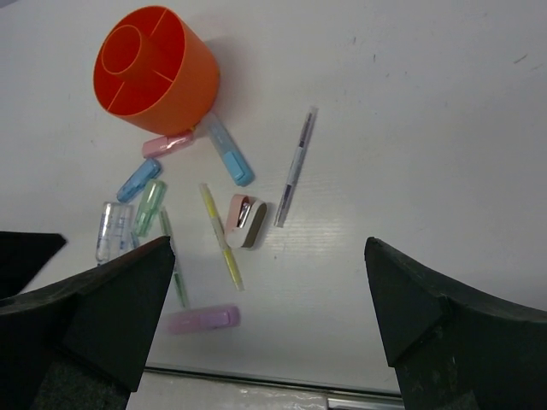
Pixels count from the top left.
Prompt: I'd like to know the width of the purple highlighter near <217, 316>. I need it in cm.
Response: 3

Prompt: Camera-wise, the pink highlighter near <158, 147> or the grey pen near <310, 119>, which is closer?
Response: grey pen

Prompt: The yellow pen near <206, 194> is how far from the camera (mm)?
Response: 449

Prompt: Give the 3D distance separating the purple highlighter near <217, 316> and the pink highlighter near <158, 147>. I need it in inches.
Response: 10

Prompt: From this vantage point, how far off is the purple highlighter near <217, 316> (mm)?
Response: 407

